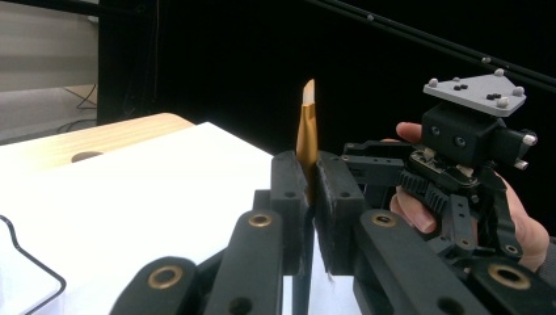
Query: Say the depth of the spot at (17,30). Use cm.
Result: approx. 121.5 centimetres
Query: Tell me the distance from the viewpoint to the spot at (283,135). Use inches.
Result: approx. 50.7 inches
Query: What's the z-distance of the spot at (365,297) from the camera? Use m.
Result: approx. 0.072 metres
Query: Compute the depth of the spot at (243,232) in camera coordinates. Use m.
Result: approx. 0.066 metres
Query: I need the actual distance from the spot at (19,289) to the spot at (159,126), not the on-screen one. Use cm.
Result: approx. 39.1 centimetres
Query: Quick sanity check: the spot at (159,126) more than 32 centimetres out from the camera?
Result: yes
